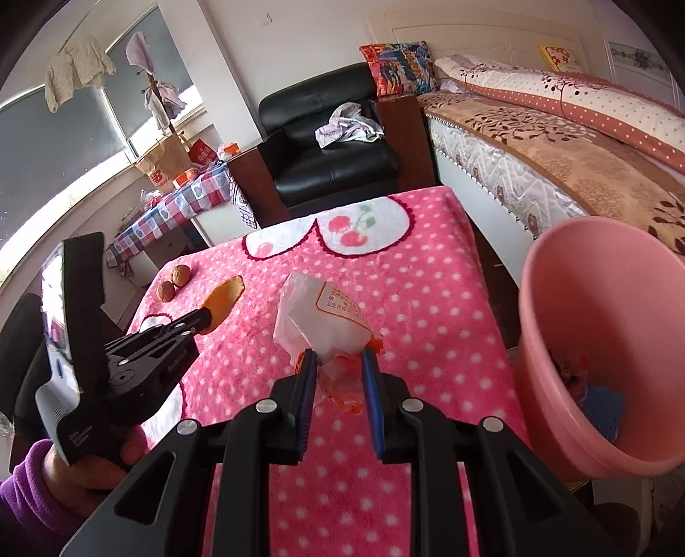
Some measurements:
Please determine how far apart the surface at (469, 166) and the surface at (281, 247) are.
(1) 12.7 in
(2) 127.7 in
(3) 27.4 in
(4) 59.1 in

(3)

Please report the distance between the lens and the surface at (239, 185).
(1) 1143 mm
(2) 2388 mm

(1)

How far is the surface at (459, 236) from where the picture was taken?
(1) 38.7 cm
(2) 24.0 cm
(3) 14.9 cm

(2)

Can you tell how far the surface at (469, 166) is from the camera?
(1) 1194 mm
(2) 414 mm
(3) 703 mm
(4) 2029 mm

(3)

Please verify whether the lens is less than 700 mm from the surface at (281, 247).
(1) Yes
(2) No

(1)

